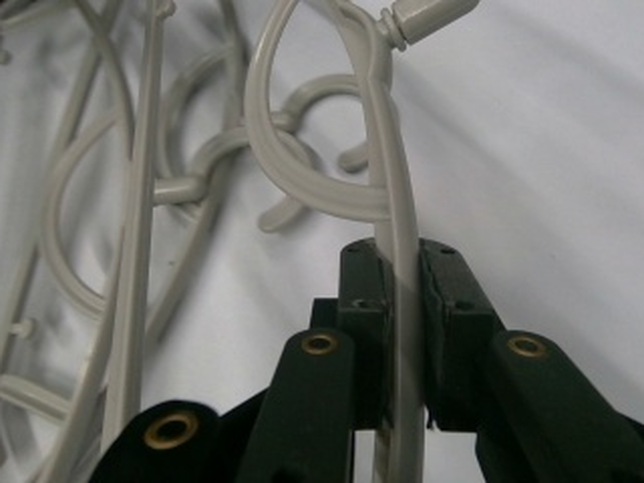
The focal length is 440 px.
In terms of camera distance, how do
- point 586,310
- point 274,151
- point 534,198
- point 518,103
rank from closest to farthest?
1. point 274,151
2. point 586,310
3. point 534,198
4. point 518,103

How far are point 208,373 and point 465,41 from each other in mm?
223

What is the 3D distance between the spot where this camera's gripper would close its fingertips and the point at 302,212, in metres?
0.116

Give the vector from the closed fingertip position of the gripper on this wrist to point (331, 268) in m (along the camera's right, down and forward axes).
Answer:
(-0.012, 0.004, 0.096)

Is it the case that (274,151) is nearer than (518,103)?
Yes

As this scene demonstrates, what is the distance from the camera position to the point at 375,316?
72 millimetres

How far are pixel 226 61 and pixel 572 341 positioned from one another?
23.9 centimetres

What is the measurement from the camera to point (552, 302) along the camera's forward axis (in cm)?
18.0

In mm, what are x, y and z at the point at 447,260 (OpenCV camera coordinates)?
(26, 4, 88)

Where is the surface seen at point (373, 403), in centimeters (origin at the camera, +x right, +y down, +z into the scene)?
(0.9, 2.7, 7.3)

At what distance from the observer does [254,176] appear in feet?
0.774

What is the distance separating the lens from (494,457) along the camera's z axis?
0.063 m

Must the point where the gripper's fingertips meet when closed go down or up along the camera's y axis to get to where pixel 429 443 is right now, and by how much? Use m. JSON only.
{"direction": "down", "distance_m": 0.071}

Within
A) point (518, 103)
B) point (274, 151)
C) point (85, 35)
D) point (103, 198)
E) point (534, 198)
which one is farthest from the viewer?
point (85, 35)

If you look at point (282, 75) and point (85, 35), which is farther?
point (85, 35)

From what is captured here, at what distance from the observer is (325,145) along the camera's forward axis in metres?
0.235

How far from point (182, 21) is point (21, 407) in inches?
9.67

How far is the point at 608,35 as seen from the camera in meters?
0.225

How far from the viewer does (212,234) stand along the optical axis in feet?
0.748

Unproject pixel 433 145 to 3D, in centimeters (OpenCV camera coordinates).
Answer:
(5.8, -4.9, 22.1)

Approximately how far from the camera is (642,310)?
0.170 metres

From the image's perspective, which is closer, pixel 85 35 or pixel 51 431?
pixel 51 431

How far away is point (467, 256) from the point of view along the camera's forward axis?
19.6cm

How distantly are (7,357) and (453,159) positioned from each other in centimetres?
24.0

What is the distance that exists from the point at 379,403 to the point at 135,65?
0.287 m

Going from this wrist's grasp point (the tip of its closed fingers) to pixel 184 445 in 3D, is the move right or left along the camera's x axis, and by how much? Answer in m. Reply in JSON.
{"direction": "left", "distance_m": 0.033}

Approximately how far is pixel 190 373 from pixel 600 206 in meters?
0.202
